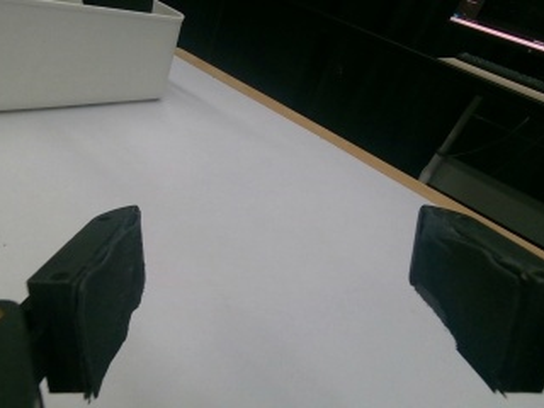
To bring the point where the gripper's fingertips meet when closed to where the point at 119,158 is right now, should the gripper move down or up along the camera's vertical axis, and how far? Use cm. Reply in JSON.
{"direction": "up", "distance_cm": 4.5}

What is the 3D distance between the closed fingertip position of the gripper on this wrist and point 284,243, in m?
0.18

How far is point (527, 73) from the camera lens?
1.42 meters

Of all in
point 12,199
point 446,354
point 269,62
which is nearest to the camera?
point 12,199

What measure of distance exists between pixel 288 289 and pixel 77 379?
19.2 centimetres

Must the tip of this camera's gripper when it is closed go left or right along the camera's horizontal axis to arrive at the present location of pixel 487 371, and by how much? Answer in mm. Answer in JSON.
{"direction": "right", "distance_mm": 42}

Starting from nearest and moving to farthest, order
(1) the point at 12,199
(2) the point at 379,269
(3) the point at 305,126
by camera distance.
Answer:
(1) the point at 12,199 → (2) the point at 379,269 → (3) the point at 305,126

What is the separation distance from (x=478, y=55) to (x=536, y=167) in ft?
1.93

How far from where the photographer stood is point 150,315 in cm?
19.5

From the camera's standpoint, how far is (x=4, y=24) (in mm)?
260

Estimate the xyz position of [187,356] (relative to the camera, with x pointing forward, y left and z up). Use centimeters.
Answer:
(18.4, 4.3, -7.7)

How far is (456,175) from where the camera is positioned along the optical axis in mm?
1669

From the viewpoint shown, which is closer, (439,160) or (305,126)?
(305,126)

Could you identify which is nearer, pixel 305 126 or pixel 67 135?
pixel 67 135

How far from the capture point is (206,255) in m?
0.25

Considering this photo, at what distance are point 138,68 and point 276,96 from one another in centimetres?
133.3

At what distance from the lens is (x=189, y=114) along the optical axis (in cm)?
42.0

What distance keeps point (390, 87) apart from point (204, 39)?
945 mm

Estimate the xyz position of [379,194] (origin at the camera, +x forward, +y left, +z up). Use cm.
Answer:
(41.6, -11.8, 1.0)

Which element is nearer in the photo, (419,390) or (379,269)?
(419,390)

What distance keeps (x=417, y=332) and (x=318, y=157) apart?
0.24 metres

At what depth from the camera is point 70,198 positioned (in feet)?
0.81

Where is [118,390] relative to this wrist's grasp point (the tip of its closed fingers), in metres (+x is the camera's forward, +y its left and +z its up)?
(0.047, 0.069, -0.077)

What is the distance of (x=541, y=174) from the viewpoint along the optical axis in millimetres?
1706

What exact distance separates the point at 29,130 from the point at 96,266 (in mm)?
294

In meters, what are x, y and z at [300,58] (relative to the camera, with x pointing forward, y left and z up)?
(1.552, -0.115, 0.607)

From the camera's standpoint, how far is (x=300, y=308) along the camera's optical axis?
0.24 metres
